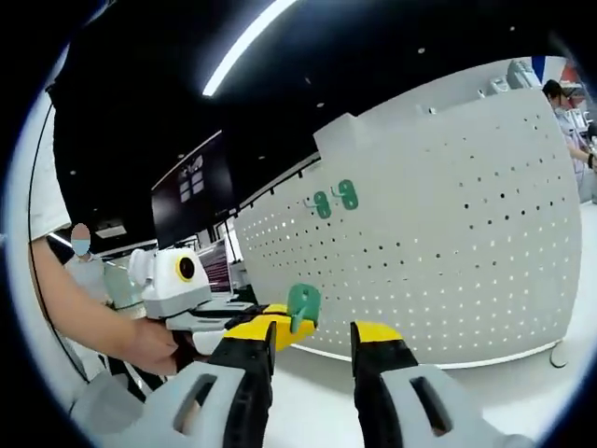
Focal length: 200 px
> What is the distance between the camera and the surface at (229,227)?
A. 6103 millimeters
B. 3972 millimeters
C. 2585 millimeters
A
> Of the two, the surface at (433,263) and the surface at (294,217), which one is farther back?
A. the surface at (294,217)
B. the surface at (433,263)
A
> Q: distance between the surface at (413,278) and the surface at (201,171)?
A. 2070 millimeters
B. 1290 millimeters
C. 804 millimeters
C
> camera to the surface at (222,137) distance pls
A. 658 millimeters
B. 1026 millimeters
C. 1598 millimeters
A
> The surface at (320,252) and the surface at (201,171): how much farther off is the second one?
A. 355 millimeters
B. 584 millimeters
A
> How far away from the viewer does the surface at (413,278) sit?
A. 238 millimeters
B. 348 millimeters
A
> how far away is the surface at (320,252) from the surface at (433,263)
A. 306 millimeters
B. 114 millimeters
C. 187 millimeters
C
